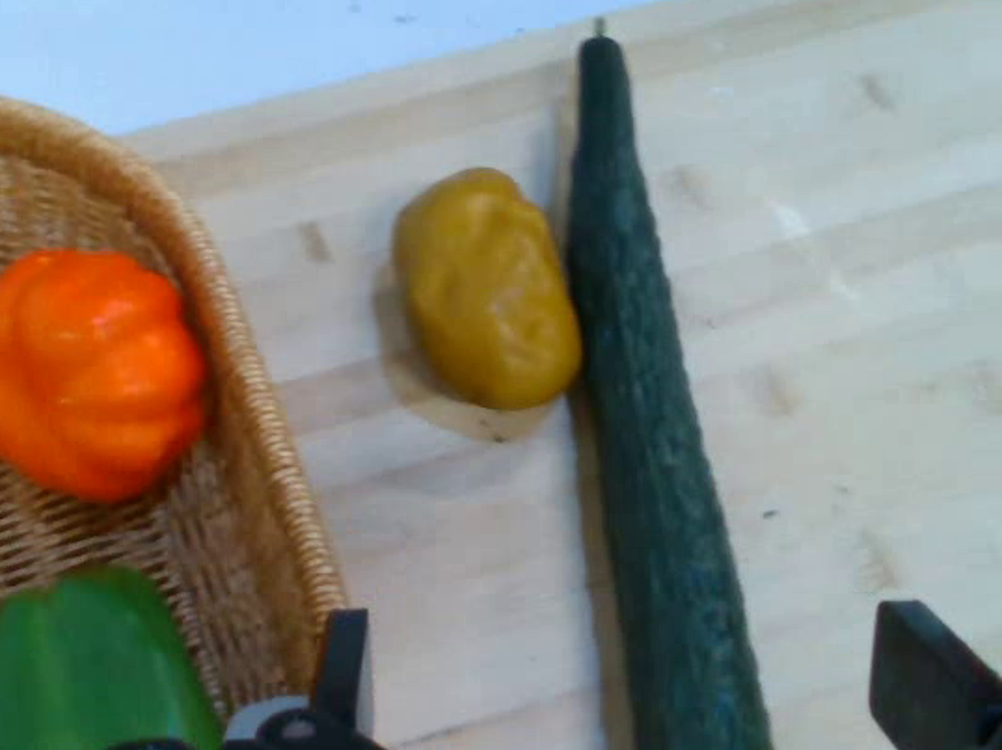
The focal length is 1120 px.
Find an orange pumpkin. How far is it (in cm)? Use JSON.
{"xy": [84, 369], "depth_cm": 34.1}
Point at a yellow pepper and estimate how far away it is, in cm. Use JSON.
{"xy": [473, 248], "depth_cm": 38.6}
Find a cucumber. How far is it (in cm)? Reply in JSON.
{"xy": [701, 728], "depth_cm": 32.5}
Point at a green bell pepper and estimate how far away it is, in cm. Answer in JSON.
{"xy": [77, 669], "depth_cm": 30.4}
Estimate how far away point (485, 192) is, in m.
0.40
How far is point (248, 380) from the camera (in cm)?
33.7
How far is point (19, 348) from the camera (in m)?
0.34
